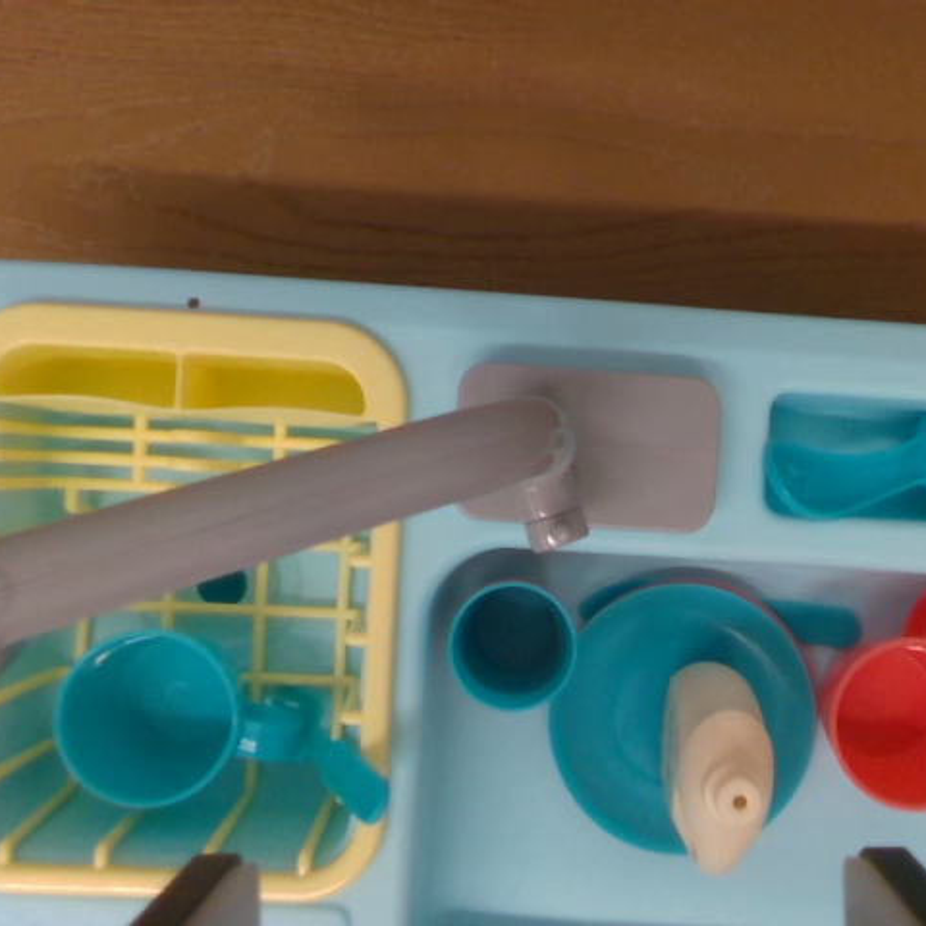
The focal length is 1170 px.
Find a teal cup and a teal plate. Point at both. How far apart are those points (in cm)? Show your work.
Teal cup: pixel (514, 643), depth ≈ 58.7 cm
Teal plate: pixel (614, 753), depth ≈ 59.1 cm
Difference in the image plane ≈ 7.5 cm
Depth difference = 59.1 - 58.7 = 0.4 cm
Straight-line distance = √(difference in the image plane² + depth difference²) = √(7.5² + 0.4²) = 7.5 cm
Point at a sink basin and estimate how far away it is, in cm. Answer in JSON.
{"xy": [490, 811], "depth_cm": 59.9}
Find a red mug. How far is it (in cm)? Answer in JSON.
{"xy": [913, 720], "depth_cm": 60.0}
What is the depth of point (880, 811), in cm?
61.0
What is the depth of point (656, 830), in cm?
58.8
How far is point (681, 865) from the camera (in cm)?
60.6
